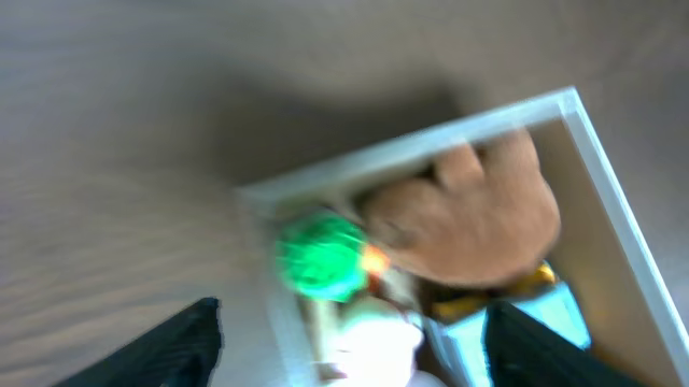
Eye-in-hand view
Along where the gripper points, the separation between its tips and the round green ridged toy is 9.6 centimeters.
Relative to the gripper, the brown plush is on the right.
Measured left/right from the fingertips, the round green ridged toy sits 1.4 centimeters to the left.
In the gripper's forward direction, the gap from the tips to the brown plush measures 10.2 centimeters.
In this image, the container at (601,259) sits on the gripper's right.
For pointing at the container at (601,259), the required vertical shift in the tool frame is down.
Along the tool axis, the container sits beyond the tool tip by 10.2 centimeters.
